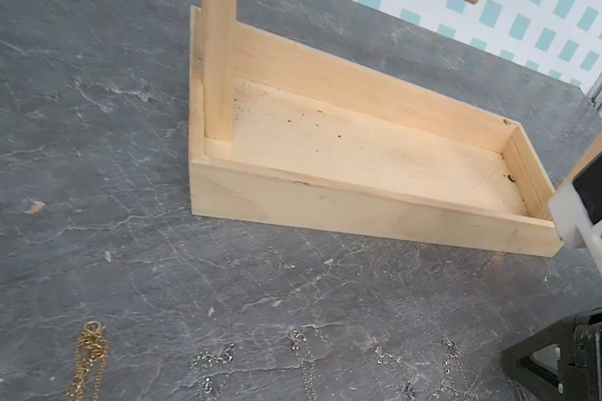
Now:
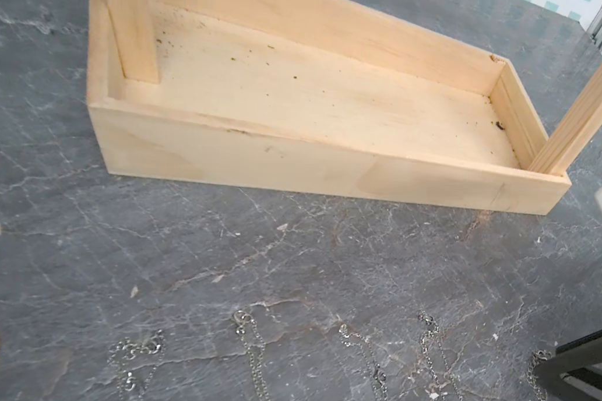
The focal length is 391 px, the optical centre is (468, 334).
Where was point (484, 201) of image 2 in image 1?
[498, 244]
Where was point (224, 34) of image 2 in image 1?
[282, 101]
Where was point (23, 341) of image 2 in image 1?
[126, 348]
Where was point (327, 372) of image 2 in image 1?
[365, 386]
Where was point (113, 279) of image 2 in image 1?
[195, 300]
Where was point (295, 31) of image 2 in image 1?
[339, 98]
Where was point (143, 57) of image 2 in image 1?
[223, 121]
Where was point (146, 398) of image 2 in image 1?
[220, 400]
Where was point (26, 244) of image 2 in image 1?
[129, 270]
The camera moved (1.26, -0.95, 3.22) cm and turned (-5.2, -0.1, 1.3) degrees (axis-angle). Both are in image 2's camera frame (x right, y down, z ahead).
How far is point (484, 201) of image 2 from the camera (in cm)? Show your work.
Match in image 1: (498, 244)
Lens distortion: small, but non-square pixels can throw off triangulation
Estimated depth: about 31.3 cm
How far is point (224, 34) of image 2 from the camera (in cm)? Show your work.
Match in image 1: (282, 101)
Lens distortion: small, but non-square pixels can throw off triangulation
Estimated depth: about 26.8 cm
